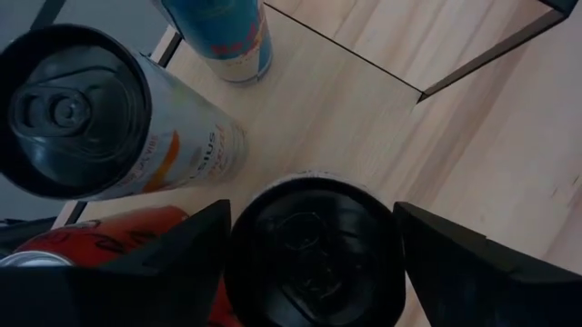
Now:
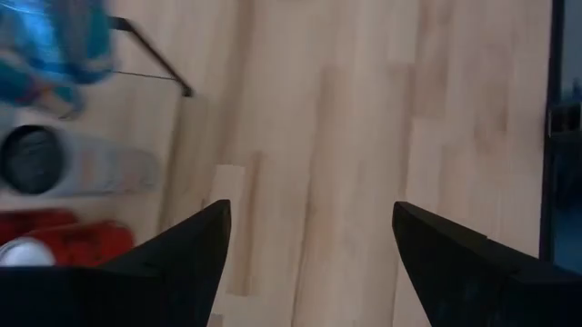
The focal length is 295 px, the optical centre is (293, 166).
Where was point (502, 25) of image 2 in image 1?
out of view
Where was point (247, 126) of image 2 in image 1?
[463, 186]
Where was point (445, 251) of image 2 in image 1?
on the gripper
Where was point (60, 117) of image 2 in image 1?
[233, 81]
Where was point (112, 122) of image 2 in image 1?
[299, 115]
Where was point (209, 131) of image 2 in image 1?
[407, 171]
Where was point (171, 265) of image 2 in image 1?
on the gripper
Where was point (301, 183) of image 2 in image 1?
hidden
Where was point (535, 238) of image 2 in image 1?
out of view
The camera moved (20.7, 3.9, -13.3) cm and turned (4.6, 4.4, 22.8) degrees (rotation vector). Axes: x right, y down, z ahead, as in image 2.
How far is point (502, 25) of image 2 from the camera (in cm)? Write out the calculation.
Match in image 1: out of view, so can't triangulate
Depth ~ 44.7 cm
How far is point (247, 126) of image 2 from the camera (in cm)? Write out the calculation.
Match in image 1: (463, 186)
Lens distortion: small
Without the rotation = (463, 186) rotated by (-4.6, -4.4, -22.8) degrees = (434, 147)
Shift in x = 434 - 247 = 187 px
Pixels from centre = 434 - 293 = 141 px
Depth = (focal length * move right - pixels from centre * move ahead) / shift = (295 * 20.7 - 141 * (-13.3)) / 187 = (6106.5 - (-1875.3)) / 187 = 7981.8 / 187 = 42.7 cm
